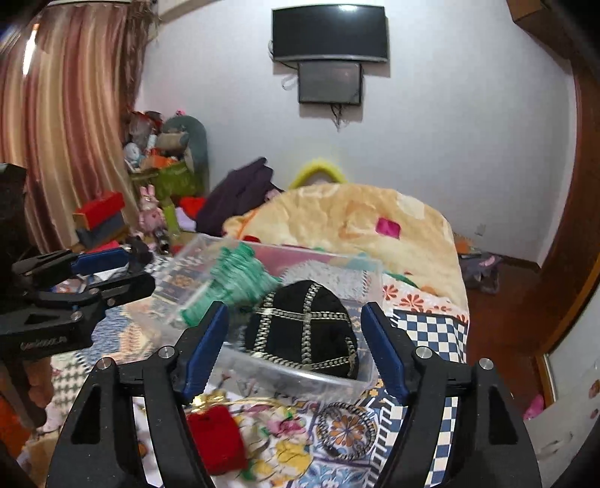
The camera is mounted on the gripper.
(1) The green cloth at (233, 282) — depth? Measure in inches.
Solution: 9.2 in, roughly.
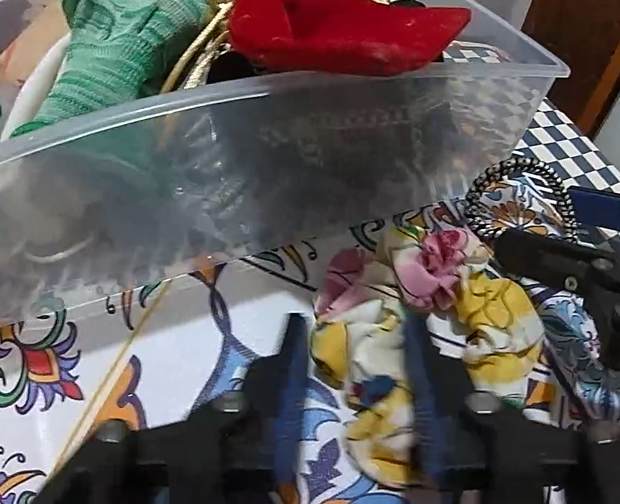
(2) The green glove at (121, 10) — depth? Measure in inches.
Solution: 4.3 in, roughly.
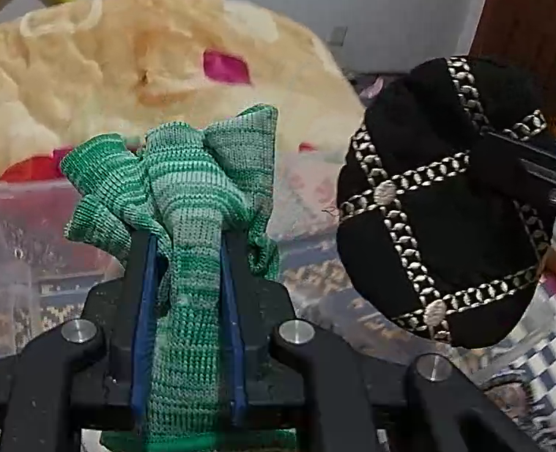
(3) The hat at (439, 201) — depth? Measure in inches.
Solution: 6.0 in, roughly.
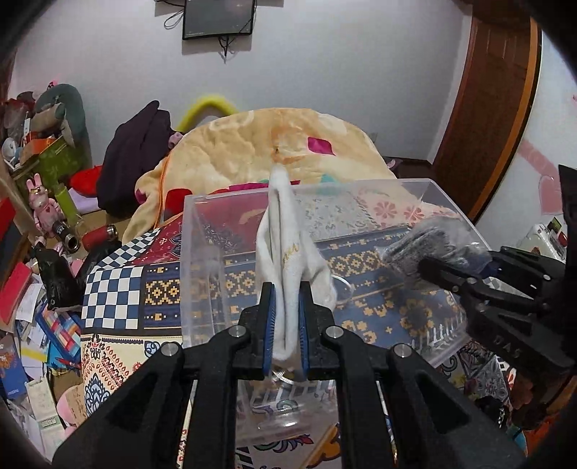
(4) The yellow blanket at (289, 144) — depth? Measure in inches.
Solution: 24.6 in, roughly.
